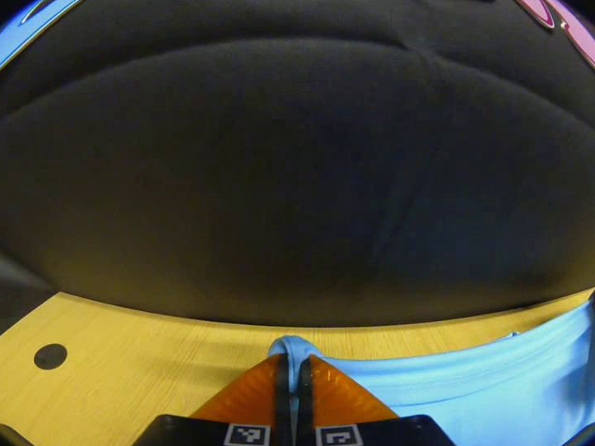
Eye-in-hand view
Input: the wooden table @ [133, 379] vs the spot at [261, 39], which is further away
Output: wooden table @ [133, 379]
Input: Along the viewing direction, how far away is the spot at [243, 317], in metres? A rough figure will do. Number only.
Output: 0.22
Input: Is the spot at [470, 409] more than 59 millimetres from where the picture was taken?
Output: Yep.
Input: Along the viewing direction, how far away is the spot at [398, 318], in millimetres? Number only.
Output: 211
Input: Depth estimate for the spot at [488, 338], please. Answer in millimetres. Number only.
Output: 198
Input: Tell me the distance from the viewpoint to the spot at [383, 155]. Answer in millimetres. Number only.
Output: 133
